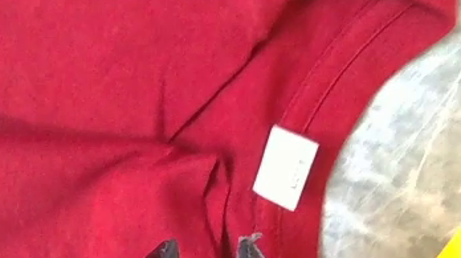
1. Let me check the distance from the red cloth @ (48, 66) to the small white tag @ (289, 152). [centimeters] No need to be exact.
10 cm
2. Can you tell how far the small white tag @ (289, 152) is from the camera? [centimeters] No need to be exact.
19 cm
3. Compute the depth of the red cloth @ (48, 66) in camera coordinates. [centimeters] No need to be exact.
21 cm
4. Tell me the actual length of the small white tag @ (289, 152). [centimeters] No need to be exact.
3 cm
